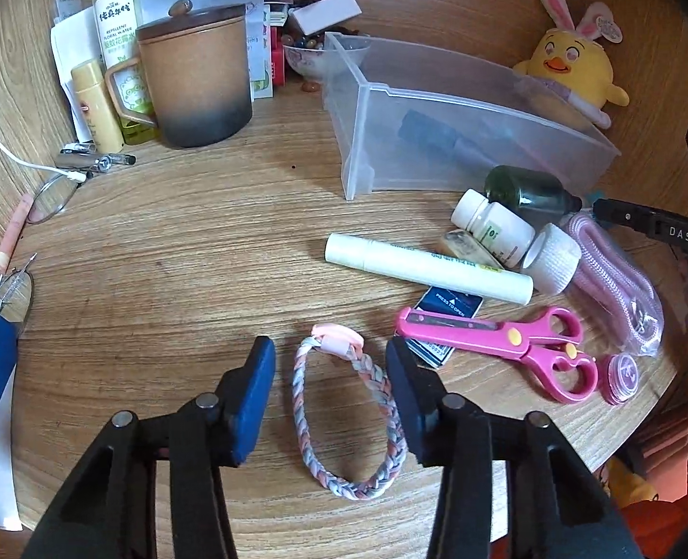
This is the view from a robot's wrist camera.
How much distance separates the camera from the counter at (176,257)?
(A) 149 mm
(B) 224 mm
(A)
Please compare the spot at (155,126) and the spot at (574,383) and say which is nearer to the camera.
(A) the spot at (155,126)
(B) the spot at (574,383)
(B)
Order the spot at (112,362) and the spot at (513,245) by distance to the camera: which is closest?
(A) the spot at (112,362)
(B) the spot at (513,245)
(A)
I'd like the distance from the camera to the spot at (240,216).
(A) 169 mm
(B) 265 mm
(A)
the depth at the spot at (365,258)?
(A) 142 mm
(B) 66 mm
(A)
